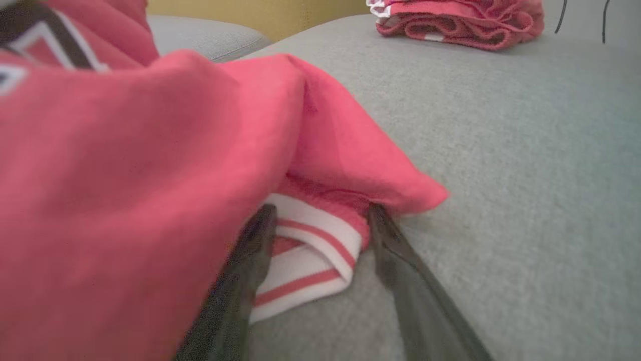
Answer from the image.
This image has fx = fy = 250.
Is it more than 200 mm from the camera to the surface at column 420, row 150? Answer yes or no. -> no
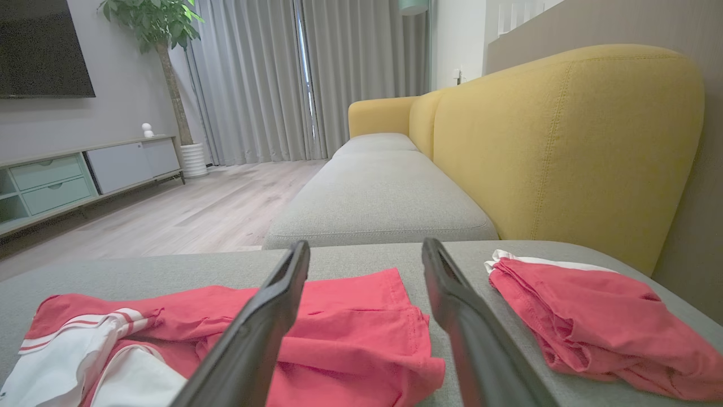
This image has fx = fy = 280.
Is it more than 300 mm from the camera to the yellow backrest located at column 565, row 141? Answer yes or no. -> yes
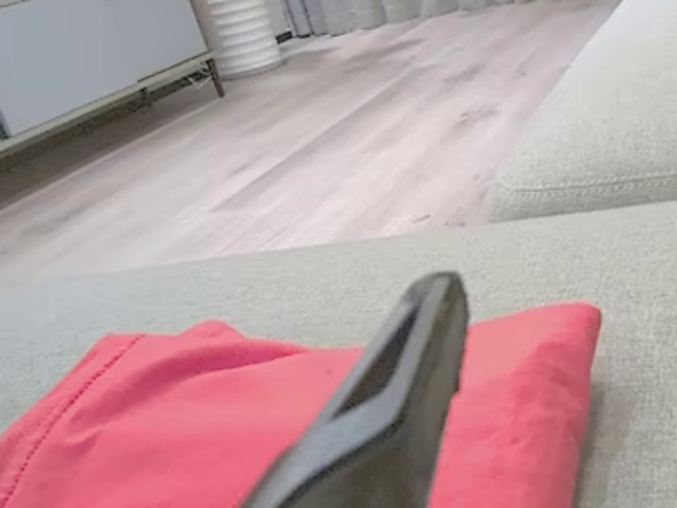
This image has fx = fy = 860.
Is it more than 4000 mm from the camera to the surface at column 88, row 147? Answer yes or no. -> no
